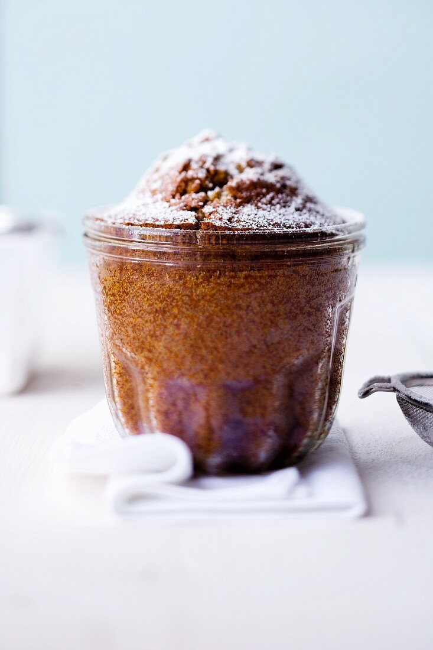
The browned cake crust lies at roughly 39.0 centimetres from the camera.
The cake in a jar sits 36.5 centimetres from the camera.
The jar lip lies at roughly 36.1 centimetres from the camera.
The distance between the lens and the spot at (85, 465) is 37.9 centimetres.
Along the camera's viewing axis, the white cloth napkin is 36.3 centimetres out.
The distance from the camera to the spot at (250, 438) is 38.1 centimetres.
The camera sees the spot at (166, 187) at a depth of 39.3 centimetres.
